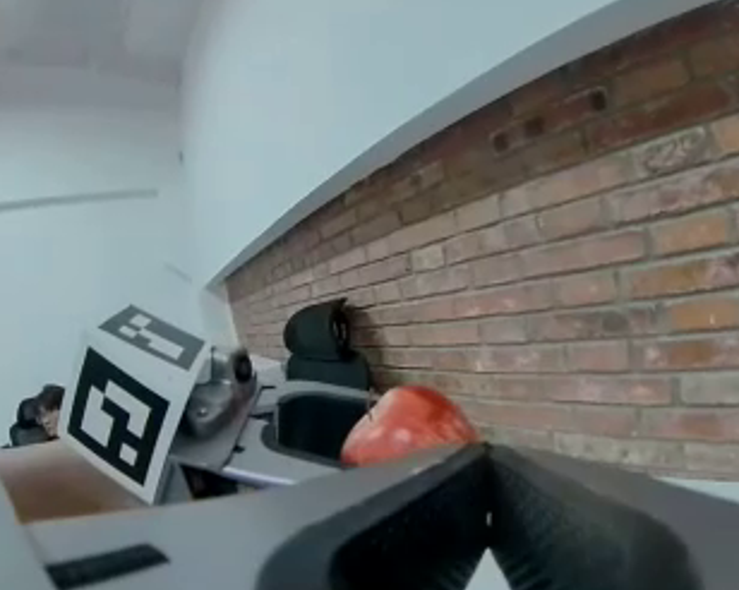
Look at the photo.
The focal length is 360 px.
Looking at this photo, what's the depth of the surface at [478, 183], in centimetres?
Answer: 62.5 centimetres
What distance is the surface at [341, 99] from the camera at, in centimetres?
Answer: 71.4 centimetres
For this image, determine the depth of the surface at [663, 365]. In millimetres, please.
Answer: 393 millimetres
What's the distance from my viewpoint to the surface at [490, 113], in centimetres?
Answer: 57.1 centimetres
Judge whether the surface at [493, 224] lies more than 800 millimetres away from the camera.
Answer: No
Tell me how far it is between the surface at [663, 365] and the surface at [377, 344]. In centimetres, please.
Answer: 72.9 centimetres
